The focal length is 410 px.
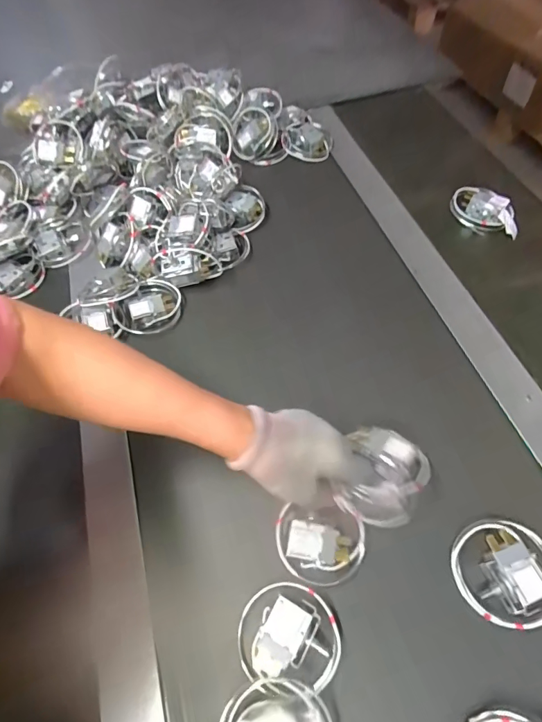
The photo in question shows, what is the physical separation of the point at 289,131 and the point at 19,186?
43.5 centimetres

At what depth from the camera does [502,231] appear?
1.838 ft

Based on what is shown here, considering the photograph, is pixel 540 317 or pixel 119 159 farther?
pixel 119 159

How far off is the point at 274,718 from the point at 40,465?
1.141 feet

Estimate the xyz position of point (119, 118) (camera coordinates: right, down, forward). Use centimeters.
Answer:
(-23.5, -37.6, 63.7)

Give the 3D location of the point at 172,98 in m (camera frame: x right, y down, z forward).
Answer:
(-0.162, -0.430, 0.675)

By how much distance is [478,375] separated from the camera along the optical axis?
48.8 centimetres

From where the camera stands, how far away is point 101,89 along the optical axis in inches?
24.80

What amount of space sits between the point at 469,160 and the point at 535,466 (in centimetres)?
46.0

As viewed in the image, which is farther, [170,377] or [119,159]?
[119,159]

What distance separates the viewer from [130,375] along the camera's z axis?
32.4 cm

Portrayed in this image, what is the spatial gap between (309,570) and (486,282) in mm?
417

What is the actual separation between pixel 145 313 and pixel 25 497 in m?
0.248

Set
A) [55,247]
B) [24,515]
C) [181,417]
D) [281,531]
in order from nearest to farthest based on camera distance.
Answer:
[181,417] < [281,531] < [24,515] < [55,247]

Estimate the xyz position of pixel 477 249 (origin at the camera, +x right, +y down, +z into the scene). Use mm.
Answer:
(286, -155, 569)

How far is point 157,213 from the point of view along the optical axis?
1.860ft

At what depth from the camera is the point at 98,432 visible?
1.390 ft

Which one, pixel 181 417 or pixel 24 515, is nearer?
pixel 181 417

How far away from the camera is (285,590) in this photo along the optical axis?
0.362 meters

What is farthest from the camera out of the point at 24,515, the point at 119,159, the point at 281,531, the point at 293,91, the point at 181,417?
the point at 293,91

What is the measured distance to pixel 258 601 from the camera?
366 millimetres

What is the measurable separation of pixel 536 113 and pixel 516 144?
0.429ft

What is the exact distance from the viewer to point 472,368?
0.495 meters
